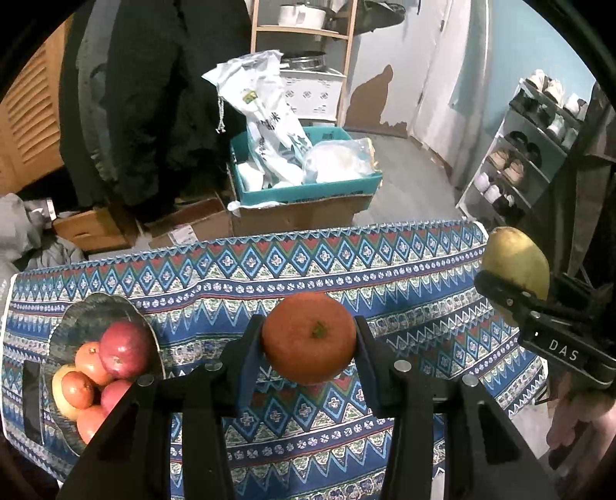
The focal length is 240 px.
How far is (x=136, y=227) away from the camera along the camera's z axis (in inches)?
29.23

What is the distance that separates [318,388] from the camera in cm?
25.4

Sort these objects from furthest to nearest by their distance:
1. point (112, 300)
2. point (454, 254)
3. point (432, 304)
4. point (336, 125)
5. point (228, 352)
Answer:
point (336, 125) → point (454, 254) → point (432, 304) → point (112, 300) → point (228, 352)

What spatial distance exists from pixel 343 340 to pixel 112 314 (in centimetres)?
34.9

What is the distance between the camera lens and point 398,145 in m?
1.530

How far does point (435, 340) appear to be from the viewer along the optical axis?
1.019 ft

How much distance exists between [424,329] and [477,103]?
1.470m

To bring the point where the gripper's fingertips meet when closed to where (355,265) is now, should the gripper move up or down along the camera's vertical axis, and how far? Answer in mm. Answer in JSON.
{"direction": "up", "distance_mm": 24}

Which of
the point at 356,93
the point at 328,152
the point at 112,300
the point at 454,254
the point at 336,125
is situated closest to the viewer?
the point at 112,300

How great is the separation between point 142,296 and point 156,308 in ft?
0.114

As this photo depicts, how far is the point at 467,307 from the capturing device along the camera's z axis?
0.345 meters

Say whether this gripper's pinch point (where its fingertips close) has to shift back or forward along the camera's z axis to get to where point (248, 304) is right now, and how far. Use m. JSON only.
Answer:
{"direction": "forward", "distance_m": 0.165}

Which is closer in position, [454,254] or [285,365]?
[285,365]

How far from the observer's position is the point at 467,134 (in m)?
1.067

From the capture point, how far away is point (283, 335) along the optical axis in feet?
0.307

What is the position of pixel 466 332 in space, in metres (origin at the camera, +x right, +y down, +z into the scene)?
(0.270, 0.123, 0.320)

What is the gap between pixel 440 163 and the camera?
1456 millimetres

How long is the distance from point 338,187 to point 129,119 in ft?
1.598

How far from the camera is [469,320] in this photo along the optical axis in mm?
331

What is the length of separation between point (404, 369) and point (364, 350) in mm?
19

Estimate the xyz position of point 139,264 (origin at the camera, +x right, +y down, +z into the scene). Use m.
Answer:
(-0.259, 0.007, 0.302)

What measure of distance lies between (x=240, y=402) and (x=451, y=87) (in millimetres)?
1935

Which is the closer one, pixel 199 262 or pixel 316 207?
pixel 199 262

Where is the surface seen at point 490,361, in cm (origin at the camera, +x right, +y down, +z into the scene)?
(31.4, 17.5, 28.3)

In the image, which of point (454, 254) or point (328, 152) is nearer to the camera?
point (454, 254)

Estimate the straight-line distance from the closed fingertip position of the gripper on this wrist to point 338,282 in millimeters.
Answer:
220

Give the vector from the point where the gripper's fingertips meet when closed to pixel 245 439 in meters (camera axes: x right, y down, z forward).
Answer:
(-0.064, 0.157, 0.060)
